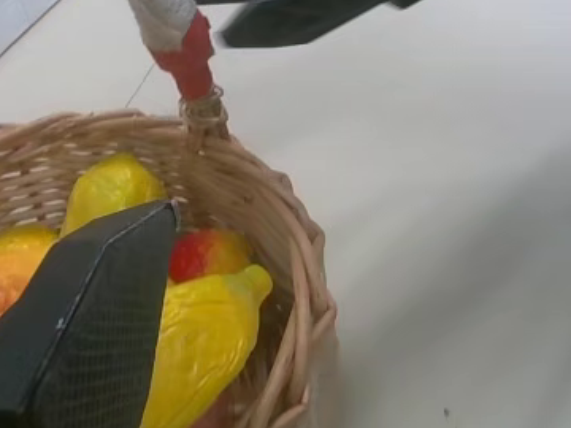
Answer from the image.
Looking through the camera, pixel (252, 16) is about 17.7 cm away.
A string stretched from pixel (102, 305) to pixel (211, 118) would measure 18.7 cm.
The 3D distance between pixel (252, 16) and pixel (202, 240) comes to 12.3 cm.
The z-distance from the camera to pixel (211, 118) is 25.3 cm.
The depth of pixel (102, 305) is 7.2 cm.
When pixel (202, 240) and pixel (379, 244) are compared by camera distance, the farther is pixel (379, 244).
